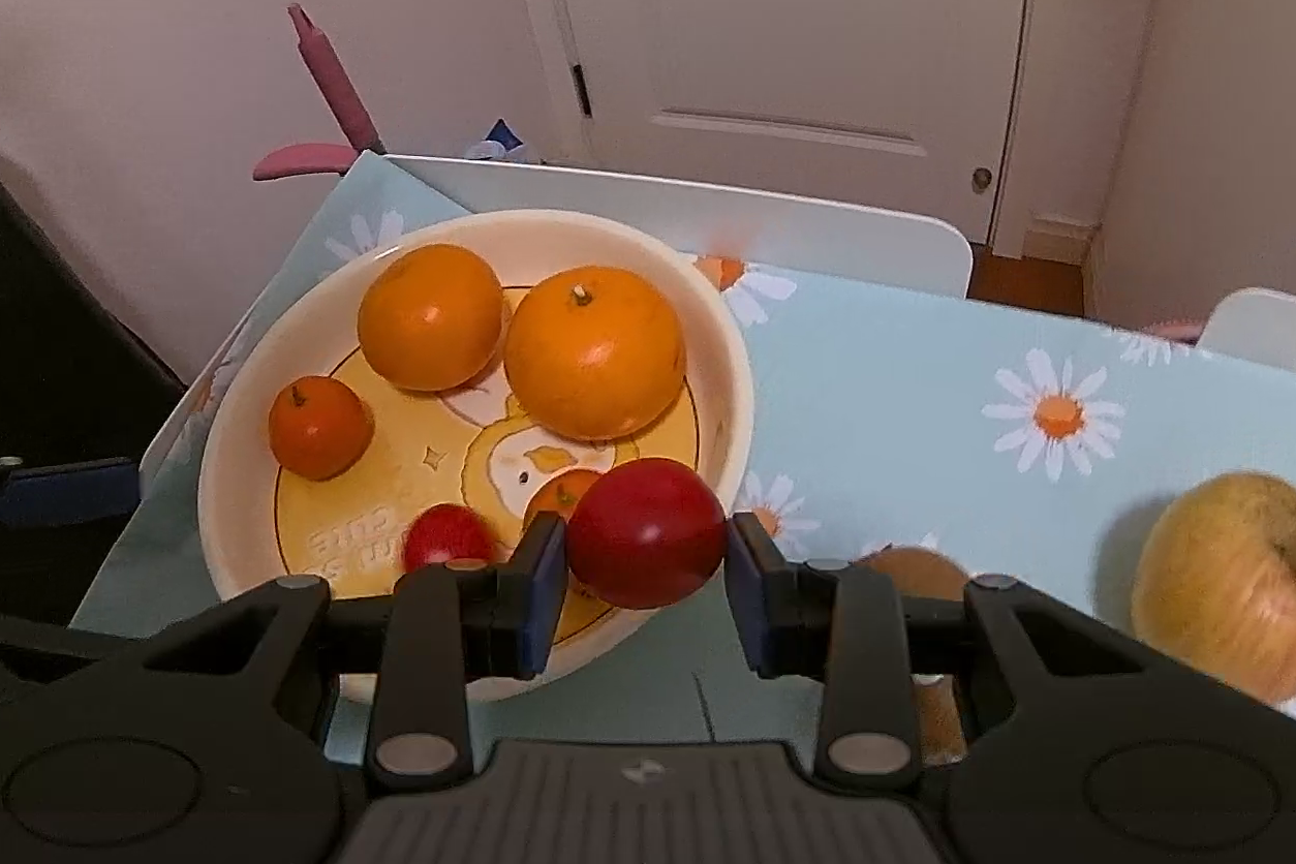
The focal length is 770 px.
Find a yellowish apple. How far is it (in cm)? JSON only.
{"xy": [1245, 587], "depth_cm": 14.5}
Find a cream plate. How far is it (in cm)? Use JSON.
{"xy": [734, 375], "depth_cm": 24.8}
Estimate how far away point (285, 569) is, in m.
0.254
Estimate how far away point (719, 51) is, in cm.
124.0
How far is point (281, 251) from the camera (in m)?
0.898
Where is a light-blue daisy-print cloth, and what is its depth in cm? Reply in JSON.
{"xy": [992, 541], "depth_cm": 23.1}
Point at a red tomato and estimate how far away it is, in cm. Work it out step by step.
Location: (646, 532)
Endpoints: (589, 592), (701, 479)
Apparent span = √((701 − 589)² + (592 − 479)²) = 159 px
Actual span ≈ 3.0 cm
Distance from the camera = focal length × actual span ÷ apparent span = 770 × 3.0 ÷ 159 = 14.5 cm
